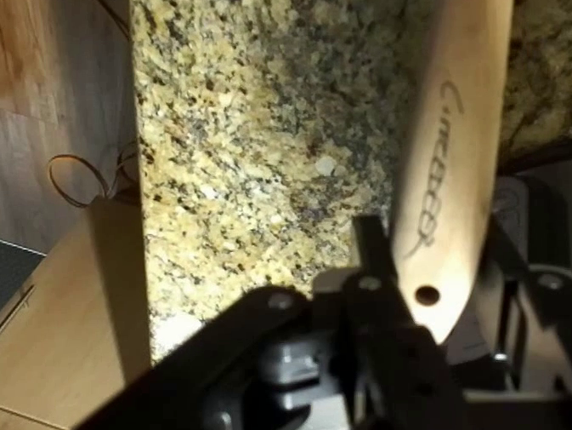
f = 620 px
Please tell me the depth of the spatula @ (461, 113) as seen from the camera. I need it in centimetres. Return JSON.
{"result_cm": 14.7}
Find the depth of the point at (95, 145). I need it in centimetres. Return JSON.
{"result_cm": 170.9}
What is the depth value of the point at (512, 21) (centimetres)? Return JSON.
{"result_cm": 30.0}
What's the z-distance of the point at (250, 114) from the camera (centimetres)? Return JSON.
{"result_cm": 38.7}
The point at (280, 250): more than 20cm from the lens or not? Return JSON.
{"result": true}
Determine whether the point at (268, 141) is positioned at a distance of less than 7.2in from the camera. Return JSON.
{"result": false}
